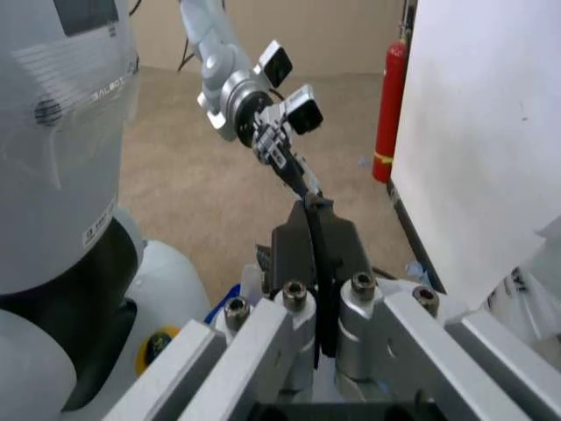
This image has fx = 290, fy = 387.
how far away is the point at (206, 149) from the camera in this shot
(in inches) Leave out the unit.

60.6

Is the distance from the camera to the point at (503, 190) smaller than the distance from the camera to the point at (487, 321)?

no

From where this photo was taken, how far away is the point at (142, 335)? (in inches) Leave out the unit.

20.1

